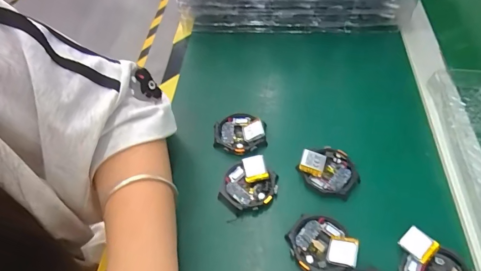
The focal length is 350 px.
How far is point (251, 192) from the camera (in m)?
0.314
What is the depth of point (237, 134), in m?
0.351
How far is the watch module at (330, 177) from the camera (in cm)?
32.5
